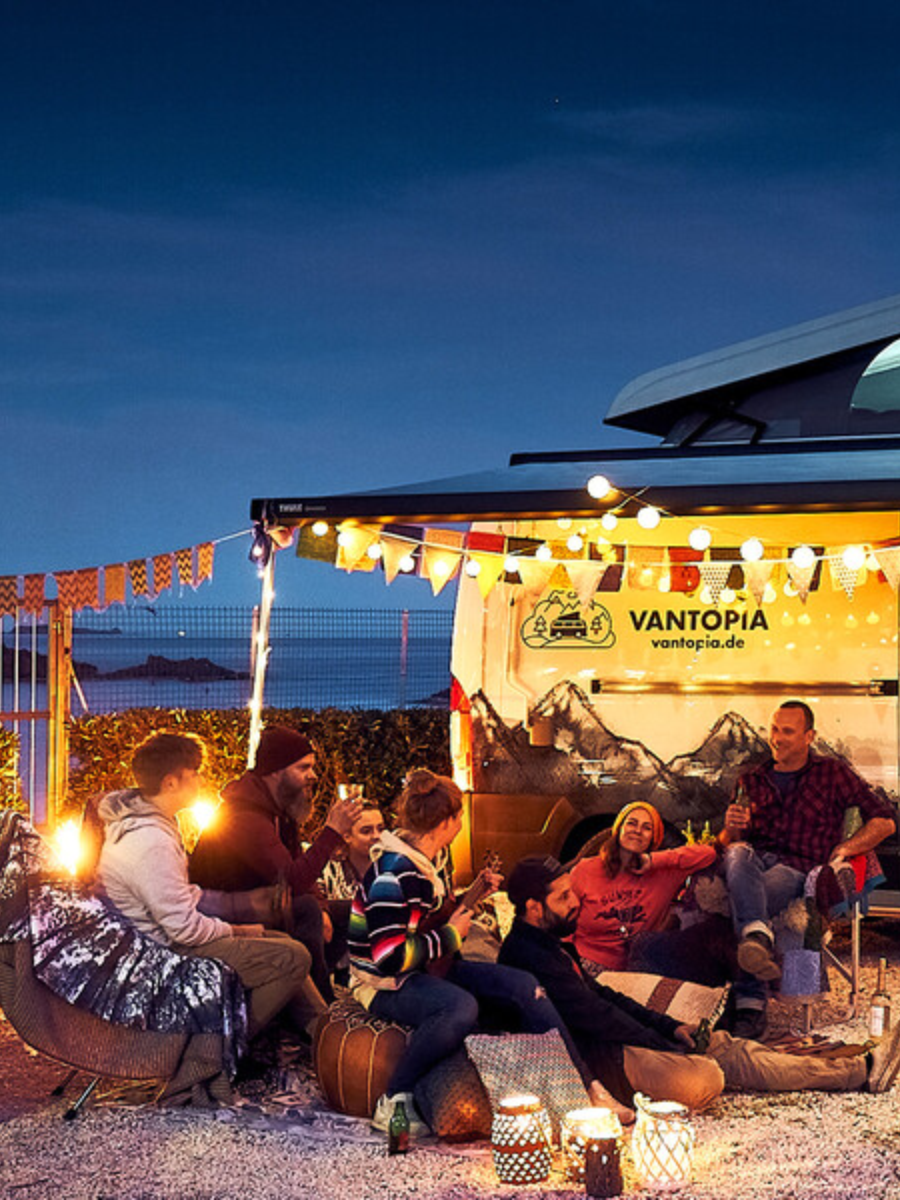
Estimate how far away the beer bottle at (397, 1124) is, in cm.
470.3
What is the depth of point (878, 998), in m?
5.785
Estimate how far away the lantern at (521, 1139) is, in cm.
442.6
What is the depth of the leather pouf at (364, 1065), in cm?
502.7
